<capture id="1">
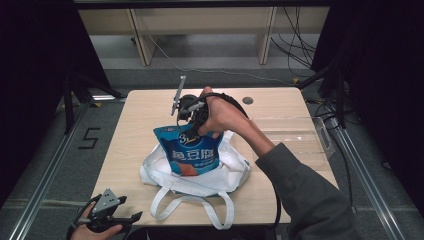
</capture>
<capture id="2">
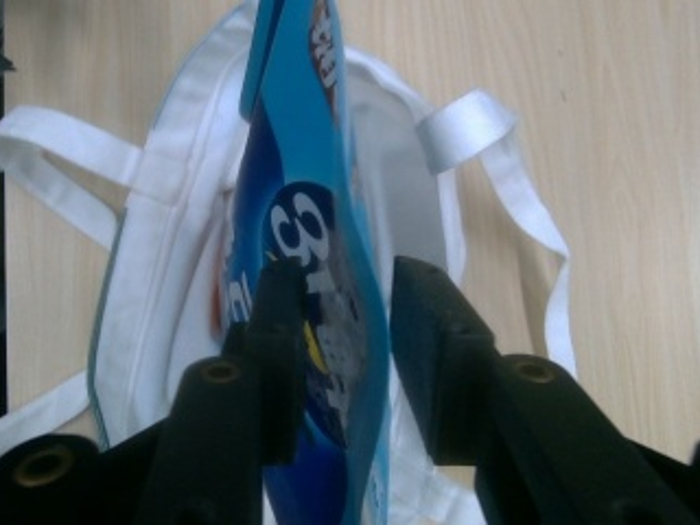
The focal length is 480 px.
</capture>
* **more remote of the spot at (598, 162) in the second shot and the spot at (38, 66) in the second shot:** spot at (598, 162) in the second shot
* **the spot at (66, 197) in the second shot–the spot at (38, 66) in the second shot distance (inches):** 3.7
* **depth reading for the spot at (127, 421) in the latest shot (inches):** 10.2
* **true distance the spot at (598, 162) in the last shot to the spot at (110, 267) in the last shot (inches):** 13.4
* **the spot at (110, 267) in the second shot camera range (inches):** 9.7
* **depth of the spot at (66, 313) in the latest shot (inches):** 11.2
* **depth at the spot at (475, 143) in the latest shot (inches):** 7.8
